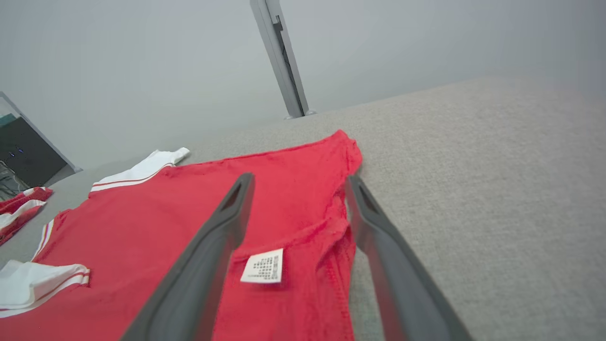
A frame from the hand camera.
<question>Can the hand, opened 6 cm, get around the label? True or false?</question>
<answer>True.</answer>
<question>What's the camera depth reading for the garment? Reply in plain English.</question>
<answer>Measured from the camera, the garment is 25.6 cm away.</answer>
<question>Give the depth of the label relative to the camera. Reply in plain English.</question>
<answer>From where the picture was taken, the label is about 15.5 cm away.</answer>
